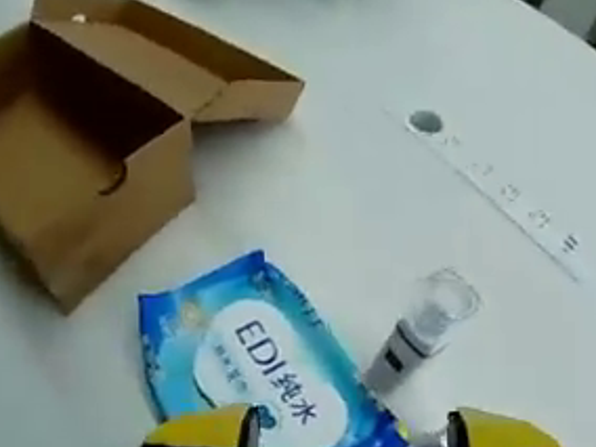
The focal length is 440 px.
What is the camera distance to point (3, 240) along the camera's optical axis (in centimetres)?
33.8

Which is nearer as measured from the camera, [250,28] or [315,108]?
[315,108]

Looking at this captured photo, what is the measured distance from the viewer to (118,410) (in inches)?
10.71

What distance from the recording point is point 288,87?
408 millimetres

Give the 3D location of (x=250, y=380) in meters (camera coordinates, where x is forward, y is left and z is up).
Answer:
(0.262, 0.031, -0.097)

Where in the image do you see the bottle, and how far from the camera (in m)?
(420, 322), 0.227 m

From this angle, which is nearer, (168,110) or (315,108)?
(168,110)

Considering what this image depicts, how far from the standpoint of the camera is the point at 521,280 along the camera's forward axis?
369mm

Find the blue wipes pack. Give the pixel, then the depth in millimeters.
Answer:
(265,389), 260 millimeters

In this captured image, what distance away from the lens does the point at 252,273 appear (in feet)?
1.008

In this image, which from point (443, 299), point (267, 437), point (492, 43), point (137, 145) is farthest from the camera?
point (492, 43)

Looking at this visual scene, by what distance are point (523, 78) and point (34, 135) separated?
0.671 metres

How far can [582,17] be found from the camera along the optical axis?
230.8cm

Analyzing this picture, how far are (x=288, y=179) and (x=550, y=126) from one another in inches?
14.92

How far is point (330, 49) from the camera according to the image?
0.569 m

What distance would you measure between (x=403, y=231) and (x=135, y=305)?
0.237 m

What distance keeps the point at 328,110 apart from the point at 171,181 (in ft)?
0.718

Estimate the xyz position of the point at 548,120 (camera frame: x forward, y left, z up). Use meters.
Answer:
(0.535, -0.345, 0.142)

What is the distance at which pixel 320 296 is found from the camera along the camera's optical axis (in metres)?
0.344
